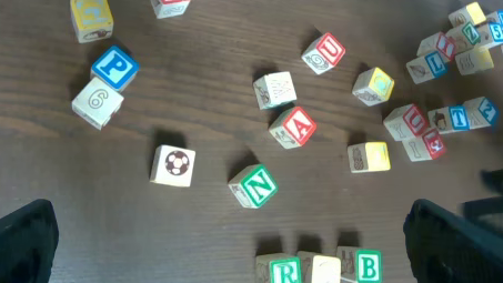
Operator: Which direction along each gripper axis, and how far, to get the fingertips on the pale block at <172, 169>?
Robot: left: 46 mm, down: 117 mm and forward: 172 mm
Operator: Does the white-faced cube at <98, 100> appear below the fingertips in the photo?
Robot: no
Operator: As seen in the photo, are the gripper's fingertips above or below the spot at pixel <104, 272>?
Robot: above
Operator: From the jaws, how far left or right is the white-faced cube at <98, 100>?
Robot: left: 106 mm
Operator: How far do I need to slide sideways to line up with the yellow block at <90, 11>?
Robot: left: 119 mm
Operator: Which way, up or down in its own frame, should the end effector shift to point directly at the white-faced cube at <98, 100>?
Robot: down
